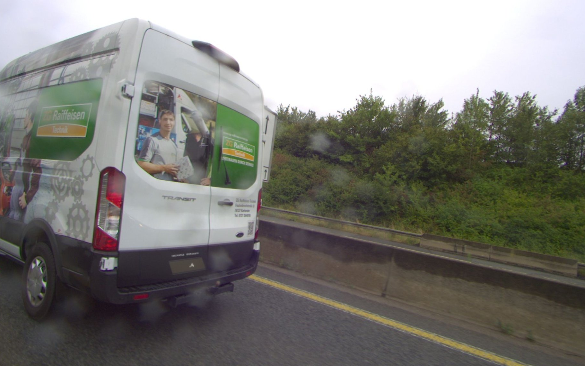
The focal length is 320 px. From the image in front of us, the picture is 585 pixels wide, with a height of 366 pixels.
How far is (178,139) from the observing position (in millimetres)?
2739

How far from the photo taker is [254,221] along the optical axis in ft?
11.9

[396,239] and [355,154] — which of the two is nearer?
[396,239]

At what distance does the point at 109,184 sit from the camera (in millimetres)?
2454

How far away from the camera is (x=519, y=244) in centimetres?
2086

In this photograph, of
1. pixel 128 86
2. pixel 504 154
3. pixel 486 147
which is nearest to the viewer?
pixel 128 86

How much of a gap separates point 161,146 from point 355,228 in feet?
75.0

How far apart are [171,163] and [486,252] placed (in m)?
21.2

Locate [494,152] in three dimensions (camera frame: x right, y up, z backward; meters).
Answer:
(20.49, 2.98, -31.97)

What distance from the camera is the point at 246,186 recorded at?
349 cm

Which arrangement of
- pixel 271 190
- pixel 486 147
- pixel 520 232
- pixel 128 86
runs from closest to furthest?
pixel 128 86 → pixel 271 190 → pixel 520 232 → pixel 486 147

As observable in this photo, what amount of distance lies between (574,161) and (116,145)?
35.7 m

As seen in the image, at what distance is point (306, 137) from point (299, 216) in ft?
48.4

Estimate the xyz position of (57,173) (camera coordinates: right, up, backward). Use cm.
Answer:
(-211, 8, -288)

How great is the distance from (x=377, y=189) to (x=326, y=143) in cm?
994

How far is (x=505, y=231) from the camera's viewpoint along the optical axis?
73.9 feet

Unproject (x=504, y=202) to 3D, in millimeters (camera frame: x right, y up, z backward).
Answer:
(17107, -1543, -25362)

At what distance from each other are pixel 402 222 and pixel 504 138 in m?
12.3

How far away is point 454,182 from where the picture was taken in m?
30.5

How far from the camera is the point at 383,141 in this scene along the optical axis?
1363 inches

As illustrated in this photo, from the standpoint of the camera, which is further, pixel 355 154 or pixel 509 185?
pixel 355 154

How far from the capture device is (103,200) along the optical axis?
2.44m

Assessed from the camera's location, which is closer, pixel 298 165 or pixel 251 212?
pixel 251 212
